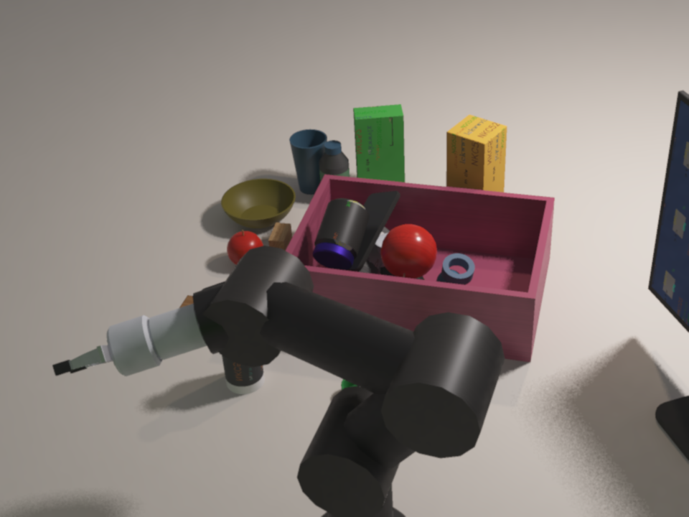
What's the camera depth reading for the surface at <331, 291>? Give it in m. 1.57 m
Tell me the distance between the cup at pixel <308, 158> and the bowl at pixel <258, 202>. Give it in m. 0.12 m
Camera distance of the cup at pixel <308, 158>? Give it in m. 1.88 m
